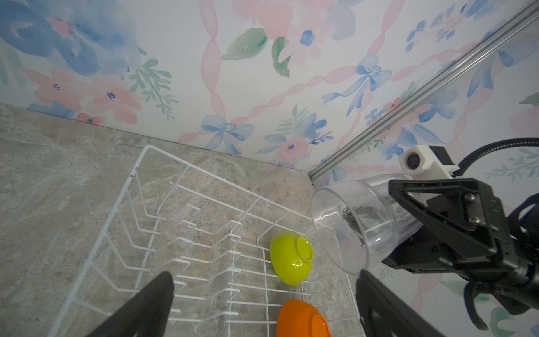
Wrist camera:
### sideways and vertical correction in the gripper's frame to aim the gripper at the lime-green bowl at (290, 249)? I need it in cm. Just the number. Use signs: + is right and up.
(6.0, -23.5)

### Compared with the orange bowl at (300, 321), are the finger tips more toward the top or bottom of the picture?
top

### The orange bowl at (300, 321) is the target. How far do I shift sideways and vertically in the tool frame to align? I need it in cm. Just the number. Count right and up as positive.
(6.6, -28.5)

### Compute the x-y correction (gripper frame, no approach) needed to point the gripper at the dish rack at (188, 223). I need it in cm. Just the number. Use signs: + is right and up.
(-14.6, -15.9)

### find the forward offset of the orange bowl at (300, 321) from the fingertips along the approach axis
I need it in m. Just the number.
0.128

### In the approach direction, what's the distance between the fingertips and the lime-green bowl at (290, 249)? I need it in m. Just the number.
0.234

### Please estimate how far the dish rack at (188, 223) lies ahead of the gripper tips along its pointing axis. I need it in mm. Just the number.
227

